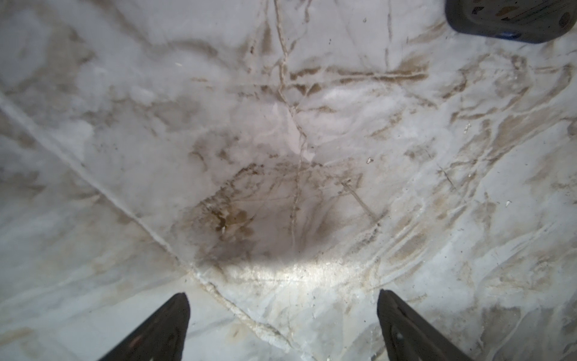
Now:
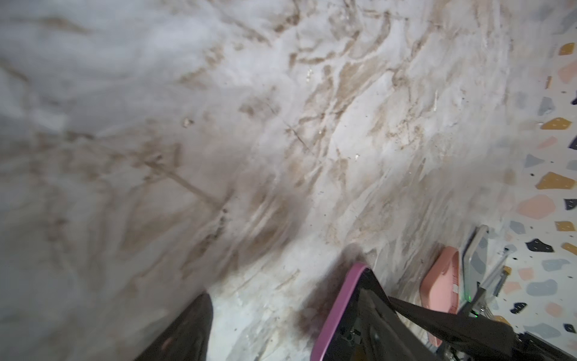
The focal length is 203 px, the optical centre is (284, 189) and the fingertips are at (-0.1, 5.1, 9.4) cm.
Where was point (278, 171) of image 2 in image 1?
[425, 202]
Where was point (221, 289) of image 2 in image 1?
[362, 283]
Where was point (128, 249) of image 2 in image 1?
[320, 233]
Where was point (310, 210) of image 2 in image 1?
[447, 243]
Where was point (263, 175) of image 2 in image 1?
[412, 204]
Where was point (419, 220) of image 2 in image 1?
out of view
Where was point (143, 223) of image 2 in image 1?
[330, 220]
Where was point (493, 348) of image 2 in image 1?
out of view
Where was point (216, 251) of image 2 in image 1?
[366, 253]
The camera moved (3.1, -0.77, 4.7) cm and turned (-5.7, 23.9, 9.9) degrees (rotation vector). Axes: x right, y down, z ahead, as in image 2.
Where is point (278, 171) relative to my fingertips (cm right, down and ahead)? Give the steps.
Same point in image 1: (425, 202)
Lens distortion: small
Corrected for the turn = (425, 202) rotated by (5.7, -23.9, -9.9) degrees = (322, 167)
Disparity in x = 322 − 278 = 44 px
Pixels from centre = 322 − 284 = 38 px
Depth = (focal length × move right − pixels from centre × move ahead) ÷ disparity = (203 × 3.1 − 38 × 4.7) ÷ 44 = (629.3 − 178.6) ÷ 44 = 450.7 ÷ 44 = 10.2 cm
Right of the camera = (x − centre x) × depth ÷ focal length = (278 − 284) × 10.2 ÷ 203 = -0.3 cm
Down from the camera = (y − centre y) × depth ÷ focal length = (171 − 189) × 10.2 ÷ 203 = -0.9 cm
From the fingertips = (right, down, depth) − fingertips = (-0.3, -0.9, 10.2) − (-0.1, 5.1, 9.4) = (-0.2, -6.0, 0.8) cm
Between the fingers? no
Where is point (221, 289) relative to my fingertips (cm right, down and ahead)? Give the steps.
Same point in image 1: (362, 283)
Lens distortion: small
Corrected for the turn = (362, 283) rotated by (5.7, -23.9, -9.9) degrees = (284, 247)
Disparity in x = 284 − 221 = 63 px
Pixels from centre = 284 − 284 = 0 px
Depth = (focal length × move right − pixels from centre × move ahead) ÷ disparity = (203 × 3.1 − 0 × 4.7) ÷ 63 = (629.3 − 0) ÷ 63 = 629.3 ÷ 63 = 10.0 cm
Right of the camera ≈ -3.1 cm
Down from the camera ≈ 4.6 cm
From the fingertips = (right, down, depth) − fingertips = (-3.1, 4.6, 10.0) − (-0.1, 5.1, 9.4) = (-3.0, -0.5, 0.6) cm
Between the fingers? maybe
